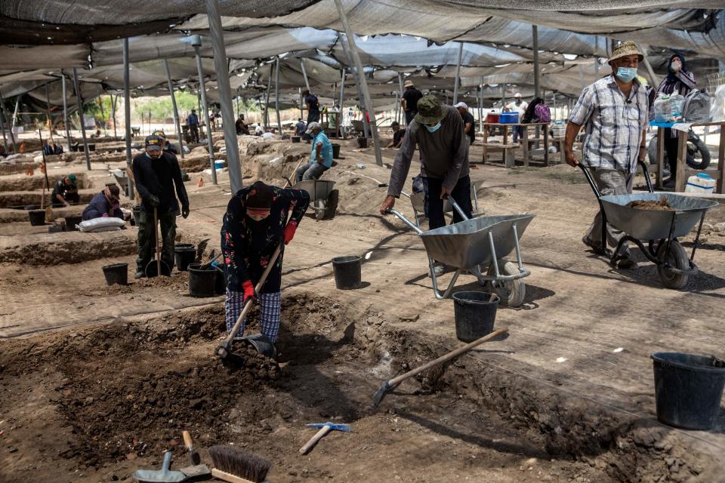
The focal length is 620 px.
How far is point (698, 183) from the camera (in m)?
7.148
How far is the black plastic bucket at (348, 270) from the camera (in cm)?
587.5
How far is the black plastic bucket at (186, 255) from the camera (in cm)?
788.3
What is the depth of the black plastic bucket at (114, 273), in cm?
735.9
